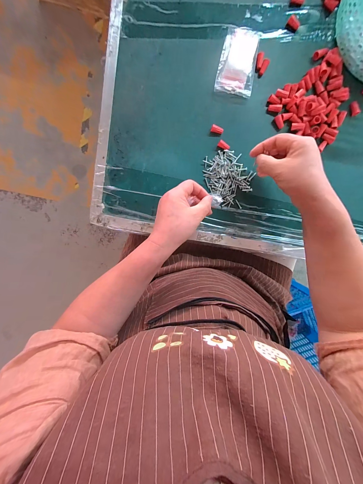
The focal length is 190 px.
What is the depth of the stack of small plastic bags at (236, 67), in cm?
34.8
